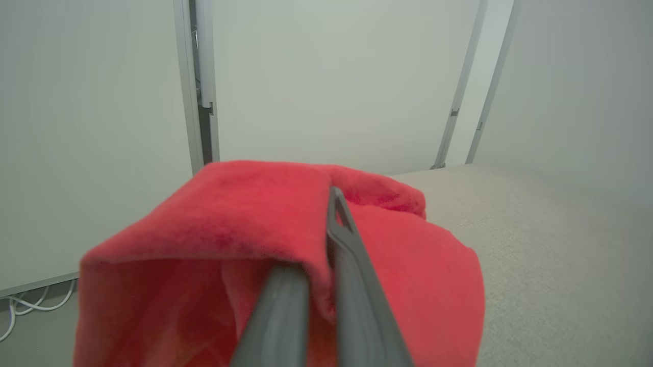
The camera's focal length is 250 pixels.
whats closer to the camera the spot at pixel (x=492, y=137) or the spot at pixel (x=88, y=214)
spot at pixel (x=88, y=214)
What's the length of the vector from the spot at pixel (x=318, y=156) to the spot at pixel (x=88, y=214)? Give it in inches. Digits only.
25.5
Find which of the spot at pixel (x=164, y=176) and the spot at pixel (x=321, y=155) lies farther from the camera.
spot at pixel (x=321, y=155)
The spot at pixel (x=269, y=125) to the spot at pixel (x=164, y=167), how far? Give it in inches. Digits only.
11.8
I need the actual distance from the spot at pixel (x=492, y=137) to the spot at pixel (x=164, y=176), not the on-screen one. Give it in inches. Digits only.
49.7
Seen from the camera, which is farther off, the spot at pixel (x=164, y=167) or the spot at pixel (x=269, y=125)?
spot at pixel (x=269, y=125)
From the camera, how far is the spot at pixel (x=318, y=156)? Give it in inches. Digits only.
34.6
